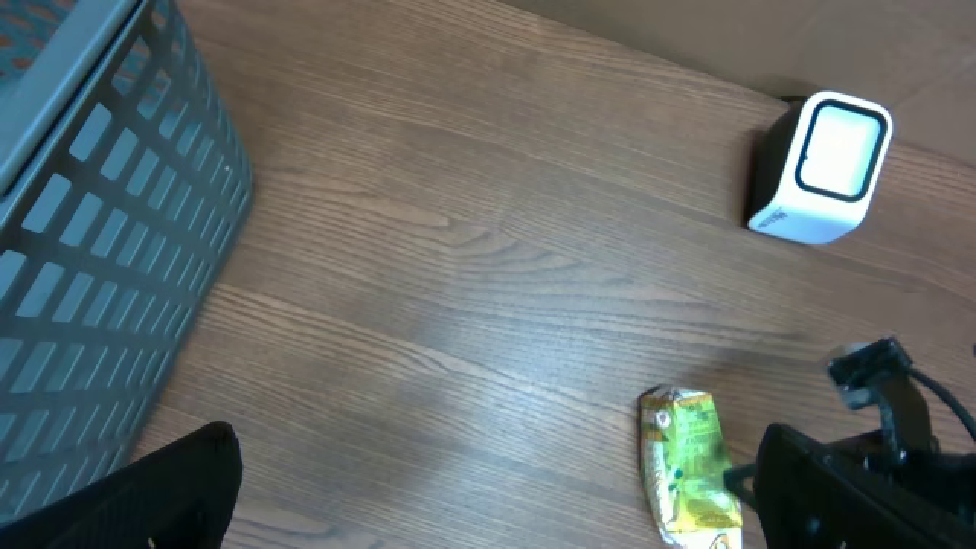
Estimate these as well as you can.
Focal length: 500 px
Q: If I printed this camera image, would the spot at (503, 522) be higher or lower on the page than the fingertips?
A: Lower
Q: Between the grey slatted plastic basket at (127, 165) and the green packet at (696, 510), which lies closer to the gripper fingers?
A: The grey slatted plastic basket
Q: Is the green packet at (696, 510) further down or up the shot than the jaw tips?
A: Down
